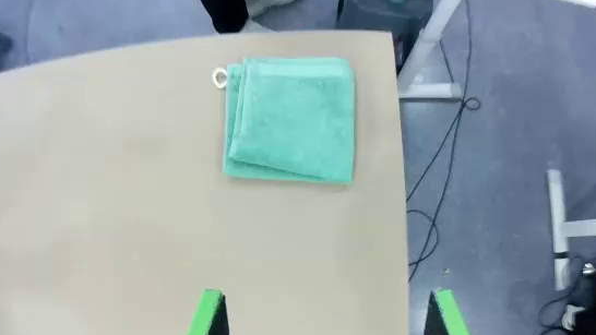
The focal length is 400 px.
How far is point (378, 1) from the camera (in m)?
1.087
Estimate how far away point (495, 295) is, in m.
1.418
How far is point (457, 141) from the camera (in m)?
1.481
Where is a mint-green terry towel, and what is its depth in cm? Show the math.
Pixel: (288, 118)
Endpoints: (226, 116), (354, 121)
Span in pixels = √((354 − 226)² + (121 − 116)²) = 128 px
Actual span ≈ 18.3 cm
Distance = focal length × actual span ÷ span in pixels = 400 × 18.3 ÷ 128 = 57.2 cm
